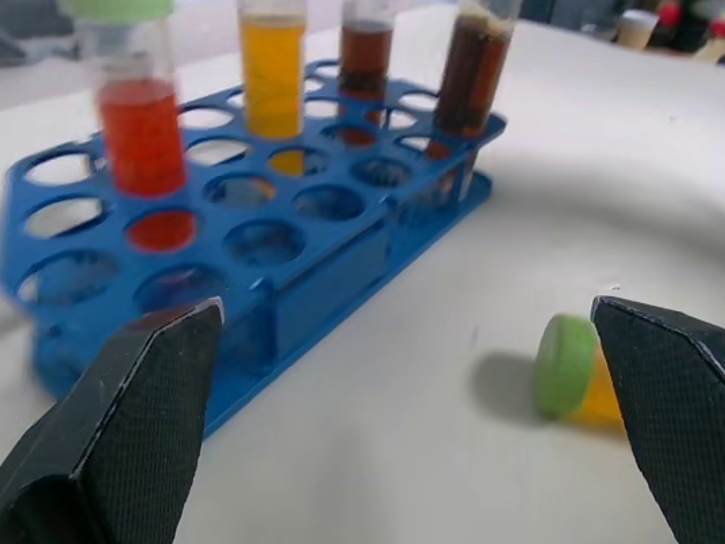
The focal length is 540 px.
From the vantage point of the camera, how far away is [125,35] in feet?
0.537

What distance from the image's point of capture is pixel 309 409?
0.602 ft

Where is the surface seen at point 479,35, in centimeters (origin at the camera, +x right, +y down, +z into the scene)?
(5.3, -10.7, 24.1)

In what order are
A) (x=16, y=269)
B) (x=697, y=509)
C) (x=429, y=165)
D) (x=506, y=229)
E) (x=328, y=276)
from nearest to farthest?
(x=697, y=509), (x=16, y=269), (x=328, y=276), (x=429, y=165), (x=506, y=229)

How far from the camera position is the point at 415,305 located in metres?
0.230

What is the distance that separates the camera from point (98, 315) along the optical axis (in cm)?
15.0

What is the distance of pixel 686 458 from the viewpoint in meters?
0.074

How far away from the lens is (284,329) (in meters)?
0.188

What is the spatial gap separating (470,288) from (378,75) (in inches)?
5.06

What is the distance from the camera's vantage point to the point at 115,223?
18.5 centimetres

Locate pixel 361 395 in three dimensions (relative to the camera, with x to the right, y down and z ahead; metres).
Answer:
(0.000, 0.044, 0.189)

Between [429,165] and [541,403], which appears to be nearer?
[541,403]

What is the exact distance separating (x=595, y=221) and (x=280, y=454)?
216 mm

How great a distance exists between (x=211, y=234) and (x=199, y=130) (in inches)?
3.28

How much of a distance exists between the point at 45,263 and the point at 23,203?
0.124 feet

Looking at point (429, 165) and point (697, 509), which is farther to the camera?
point (429, 165)

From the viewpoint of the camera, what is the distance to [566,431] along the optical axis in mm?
182

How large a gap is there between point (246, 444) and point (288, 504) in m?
0.025

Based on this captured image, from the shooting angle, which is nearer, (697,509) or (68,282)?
(697,509)

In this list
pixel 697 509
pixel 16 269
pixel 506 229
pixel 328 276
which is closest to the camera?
pixel 697 509

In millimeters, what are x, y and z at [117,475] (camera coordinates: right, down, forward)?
(-29, 24, 62)

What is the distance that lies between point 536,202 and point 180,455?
0.267 meters

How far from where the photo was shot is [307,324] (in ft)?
0.655
